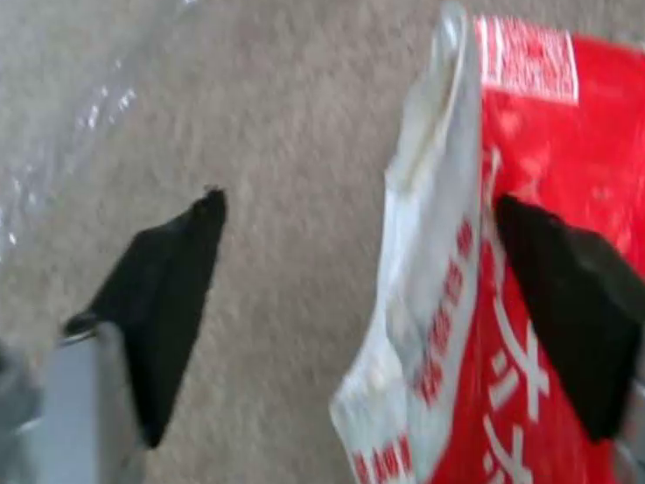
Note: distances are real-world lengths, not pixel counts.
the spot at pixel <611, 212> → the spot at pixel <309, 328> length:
11.2 cm
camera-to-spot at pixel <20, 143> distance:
27.2 cm
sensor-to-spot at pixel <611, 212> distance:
13.5 cm
